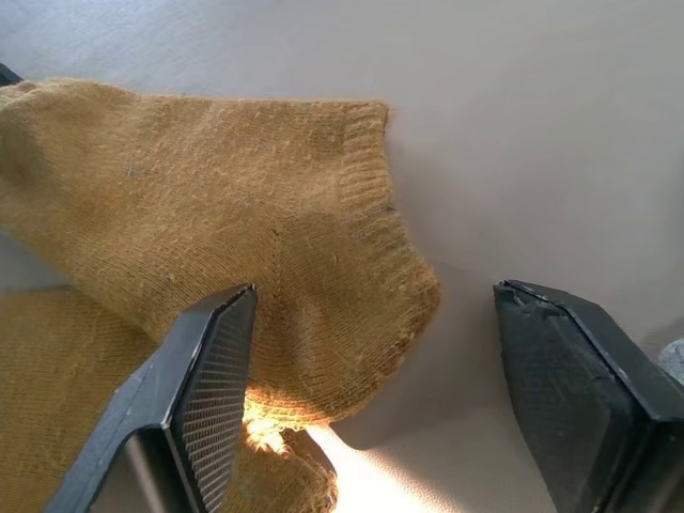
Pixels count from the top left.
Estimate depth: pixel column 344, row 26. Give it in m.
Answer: 0.158m
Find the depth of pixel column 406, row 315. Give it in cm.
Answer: 9.6cm
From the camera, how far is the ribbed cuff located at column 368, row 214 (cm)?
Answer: 10.6cm
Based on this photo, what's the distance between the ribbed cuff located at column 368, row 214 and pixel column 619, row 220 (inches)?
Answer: 2.5in
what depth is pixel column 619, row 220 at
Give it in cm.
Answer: 10.6cm
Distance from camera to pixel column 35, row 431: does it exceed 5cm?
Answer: yes
